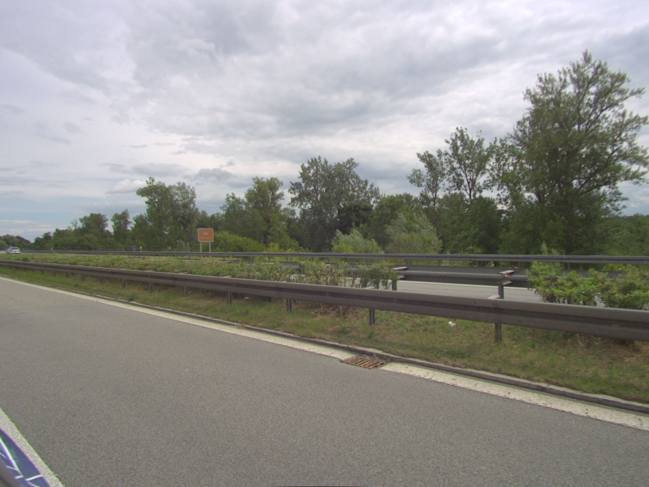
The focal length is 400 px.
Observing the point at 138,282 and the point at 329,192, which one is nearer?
the point at 138,282

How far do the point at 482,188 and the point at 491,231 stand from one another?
1035 cm

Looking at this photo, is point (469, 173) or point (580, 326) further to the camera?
point (469, 173)

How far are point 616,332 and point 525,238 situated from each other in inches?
1539

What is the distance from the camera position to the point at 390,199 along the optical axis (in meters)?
51.6

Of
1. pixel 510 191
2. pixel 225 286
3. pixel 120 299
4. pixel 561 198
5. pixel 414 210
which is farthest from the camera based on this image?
pixel 414 210

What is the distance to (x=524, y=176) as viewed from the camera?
41.9m

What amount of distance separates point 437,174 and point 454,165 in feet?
22.5

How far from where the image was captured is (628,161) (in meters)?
37.2

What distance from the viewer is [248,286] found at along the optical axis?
8249 millimetres

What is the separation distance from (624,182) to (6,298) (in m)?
48.8

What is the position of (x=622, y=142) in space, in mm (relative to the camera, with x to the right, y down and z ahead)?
(26279, -8619, 35836)

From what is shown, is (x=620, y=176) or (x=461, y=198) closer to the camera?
(x=620, y=176)

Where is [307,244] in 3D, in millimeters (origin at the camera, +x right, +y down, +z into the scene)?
(-3126, 143, 72375)

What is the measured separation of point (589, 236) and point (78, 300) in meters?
41.5

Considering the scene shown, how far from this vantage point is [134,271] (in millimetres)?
11592

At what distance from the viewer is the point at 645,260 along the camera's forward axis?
51.4ft

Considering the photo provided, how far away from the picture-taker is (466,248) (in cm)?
5404

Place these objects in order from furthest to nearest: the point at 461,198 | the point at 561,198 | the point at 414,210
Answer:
the point at 414,210 → the point at 461,198 → the point at 561,198

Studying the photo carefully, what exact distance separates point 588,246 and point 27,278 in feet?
138

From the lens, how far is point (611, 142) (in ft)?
120

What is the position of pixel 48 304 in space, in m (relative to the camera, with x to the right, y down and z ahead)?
(-7.36, 1.59, 10.75)

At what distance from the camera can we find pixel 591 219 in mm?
39355
